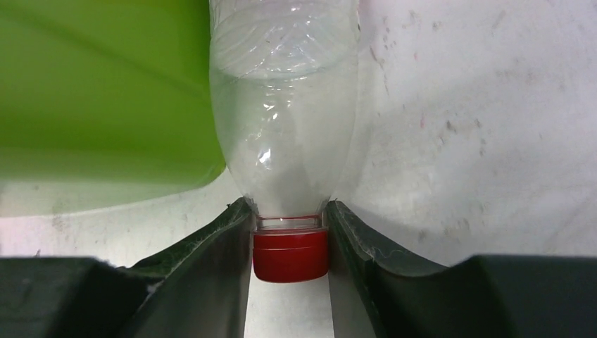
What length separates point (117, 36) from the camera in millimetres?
111

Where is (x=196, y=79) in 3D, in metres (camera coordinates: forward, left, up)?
(0.149, 0.049, 0.044)

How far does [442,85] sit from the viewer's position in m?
0.138

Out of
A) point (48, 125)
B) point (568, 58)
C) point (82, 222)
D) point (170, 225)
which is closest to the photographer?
point (48, 125)

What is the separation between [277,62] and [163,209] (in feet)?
0.433

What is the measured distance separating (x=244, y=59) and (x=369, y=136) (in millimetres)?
68

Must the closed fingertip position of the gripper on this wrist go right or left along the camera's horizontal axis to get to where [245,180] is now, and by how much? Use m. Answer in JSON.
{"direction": "left", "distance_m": 0.018}

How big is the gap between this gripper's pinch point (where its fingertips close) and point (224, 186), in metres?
0.053

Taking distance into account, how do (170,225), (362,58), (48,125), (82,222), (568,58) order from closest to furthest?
(48,125)
(568,58)
(362,58)
(170,225)
(82,222)

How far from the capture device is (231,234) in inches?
3.81

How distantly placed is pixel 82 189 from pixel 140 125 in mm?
46

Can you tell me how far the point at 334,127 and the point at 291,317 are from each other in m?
0.099

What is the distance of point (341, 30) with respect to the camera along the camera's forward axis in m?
0.130

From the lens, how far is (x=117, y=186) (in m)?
0.144

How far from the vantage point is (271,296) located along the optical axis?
16.2 cm

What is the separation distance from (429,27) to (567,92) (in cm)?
6.2

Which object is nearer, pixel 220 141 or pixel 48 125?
pixel 48 125

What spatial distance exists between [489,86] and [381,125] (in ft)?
0.156

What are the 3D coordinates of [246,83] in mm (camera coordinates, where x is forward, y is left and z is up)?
(125, 21, 35)

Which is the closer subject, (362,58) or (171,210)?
(362,58)

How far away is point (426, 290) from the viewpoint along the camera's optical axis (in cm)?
4.3

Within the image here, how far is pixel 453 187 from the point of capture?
0.431 feet

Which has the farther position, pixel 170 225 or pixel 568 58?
pixel 170 225

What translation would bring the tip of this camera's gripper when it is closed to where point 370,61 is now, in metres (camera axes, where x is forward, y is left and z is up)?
(0.004, -0.040, 0.072)

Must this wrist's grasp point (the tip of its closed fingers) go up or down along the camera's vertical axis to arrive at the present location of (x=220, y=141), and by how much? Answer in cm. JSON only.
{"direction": "up", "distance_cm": 3.0}

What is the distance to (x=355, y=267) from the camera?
0.077 meters

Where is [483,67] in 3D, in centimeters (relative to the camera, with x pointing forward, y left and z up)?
(13.2, -8.1, 4.4)
